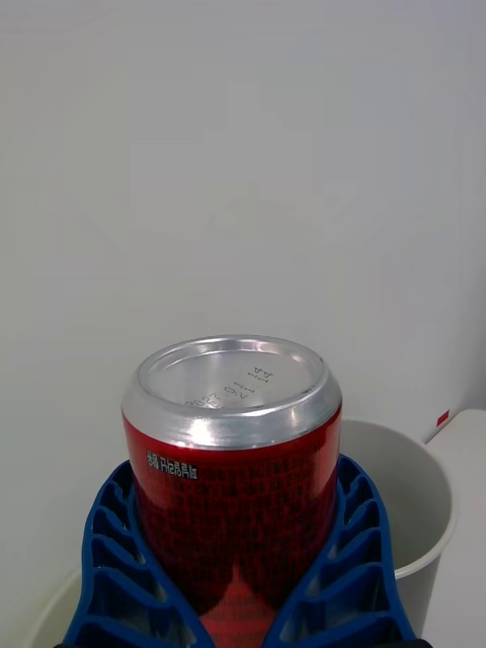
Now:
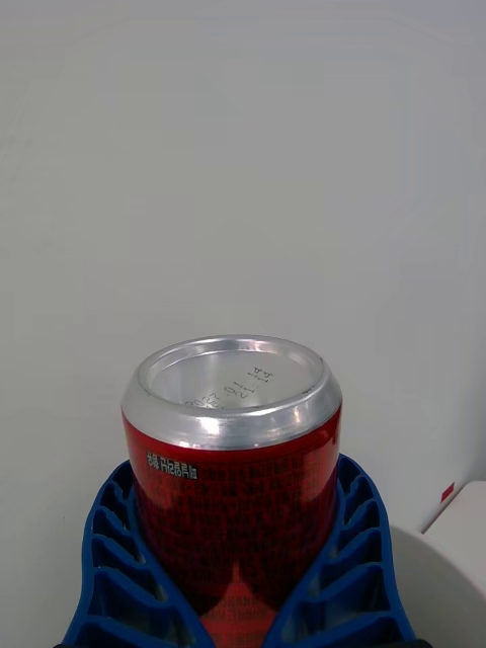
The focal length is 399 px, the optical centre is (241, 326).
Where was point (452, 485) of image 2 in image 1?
[446, 412]
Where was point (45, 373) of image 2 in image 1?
[151, 324]
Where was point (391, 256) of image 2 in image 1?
[376, 230]
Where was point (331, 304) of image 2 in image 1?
[330, 270]
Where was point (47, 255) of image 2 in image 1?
[149, 254]
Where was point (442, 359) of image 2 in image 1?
[428, 307]
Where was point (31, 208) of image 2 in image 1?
[140, 228]
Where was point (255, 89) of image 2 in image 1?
[267, 129]
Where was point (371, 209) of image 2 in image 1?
[357, 197]
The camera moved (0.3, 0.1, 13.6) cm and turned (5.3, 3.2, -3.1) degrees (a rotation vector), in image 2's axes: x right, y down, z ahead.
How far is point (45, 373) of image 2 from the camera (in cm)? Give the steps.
In image 1: (151, 324)
Lens distortion: small
Without the rotation = (151, 324) rotated by (-5.3, -3.2, 3.1) degrees = (126, 356)
Shift in x = 126 - 45 = 81 px
Pixels from centre = 126 - 241 = -115 px
Depth = (focal length * move right - pixels from centre * move ahead) / shift = (399 * 0.3 - (-115) * 13.6) / 81 = (119.7 - (-1564)) / 81 = 1683.7 / 81 = 20.8 cm
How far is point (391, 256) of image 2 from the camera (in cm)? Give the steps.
In image 1: (376, 230)
Lens distortion: small
Without the rotation = (376, 230) rotated by (-5.3, -3.2, 3.1) degrees = (353, 276)
Shift in x = 353 - 391 = -38 px
Pixels from centre = 353 - 241 = 112 px
Depth = (focal length * move right - pixels from centre * move ahead) / shift = (399 * 0.3 - 112 * 13.6) / (-38) = (119.7 - 1523.2) / (-38) = -1403.5 / (-38) = 36.9 cm
